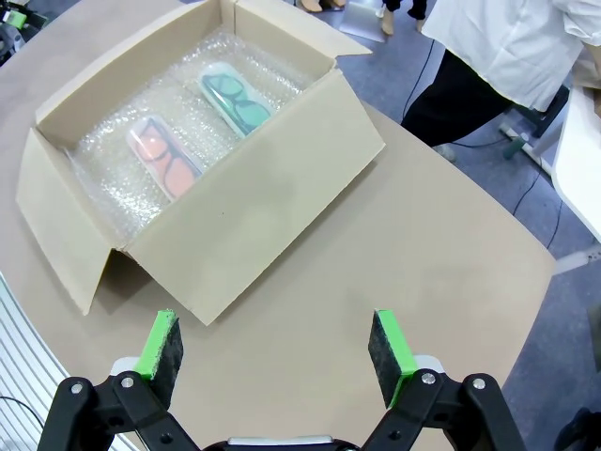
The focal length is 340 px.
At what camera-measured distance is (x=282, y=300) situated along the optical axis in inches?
16.08

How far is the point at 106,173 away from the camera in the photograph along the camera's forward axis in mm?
435

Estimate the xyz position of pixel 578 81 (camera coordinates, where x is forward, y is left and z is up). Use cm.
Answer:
(64.4, -76.7, 41.6)

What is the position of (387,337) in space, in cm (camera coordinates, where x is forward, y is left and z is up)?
(11.4, -3.1, -3.7)

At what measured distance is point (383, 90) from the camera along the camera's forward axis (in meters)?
1.627

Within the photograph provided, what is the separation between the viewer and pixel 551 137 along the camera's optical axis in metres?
1.395

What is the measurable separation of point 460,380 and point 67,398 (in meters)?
0.447

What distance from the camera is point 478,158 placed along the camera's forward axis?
4.985 feet

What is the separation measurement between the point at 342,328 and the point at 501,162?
5.152ft

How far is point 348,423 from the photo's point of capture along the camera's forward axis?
367mm

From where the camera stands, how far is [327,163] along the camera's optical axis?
41.5cm

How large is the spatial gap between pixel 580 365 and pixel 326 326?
170.0cm

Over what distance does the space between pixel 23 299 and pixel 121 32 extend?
1.758ft

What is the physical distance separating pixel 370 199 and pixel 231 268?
0.209 m

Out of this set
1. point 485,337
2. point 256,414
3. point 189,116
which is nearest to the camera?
point 256,414

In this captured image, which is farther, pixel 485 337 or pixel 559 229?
pixel 559 229

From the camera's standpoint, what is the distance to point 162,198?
427 mm

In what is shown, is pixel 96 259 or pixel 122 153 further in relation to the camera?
pixel 122 153

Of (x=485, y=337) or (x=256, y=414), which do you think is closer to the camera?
(x=256, y=414)

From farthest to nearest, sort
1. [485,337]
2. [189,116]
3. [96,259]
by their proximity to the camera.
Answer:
[189,116] > [485,337] > [96,259]

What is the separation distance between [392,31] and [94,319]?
2138 millimetres

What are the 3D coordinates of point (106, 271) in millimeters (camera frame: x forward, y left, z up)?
(402, 259, -52)

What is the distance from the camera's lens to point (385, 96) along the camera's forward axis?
1612mm
